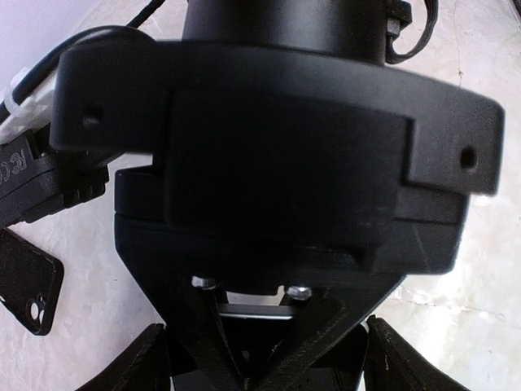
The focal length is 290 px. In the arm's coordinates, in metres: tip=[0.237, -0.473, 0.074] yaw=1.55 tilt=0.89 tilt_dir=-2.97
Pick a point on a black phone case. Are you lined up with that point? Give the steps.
Black phone case: at (24, 289)
Where the gripper would land, going straight down: (265, 338)
Error right in the picture ≈ -0.257 m
Error up in the picture ≈ 0.012 m
Picture right, in the arm's axes = (cos(yaw), sin(yaw)) = (cos(1.55), sin(1.55)) = (0.021, 1.000)
Picture up, in the arm's axes = (-sin(yaw), cos(yaw)) = (-1.000, 0.021)
Move = error right × picture right + error up × picture up = -0.257 × (0.021, 1.000) + 0.012 × (-1.000, 0.021) = (-0.017, -0.257) m
New position = tip + move = (0.237, -0.473) + (-0.017, -0.257) = (0.220, -0.730) m
Length of the move = √((-0.017)² + (-0.257)²) = 0.258 m
Lined up (within 0.02 m)? 0.258 ≥ 0.02, so no
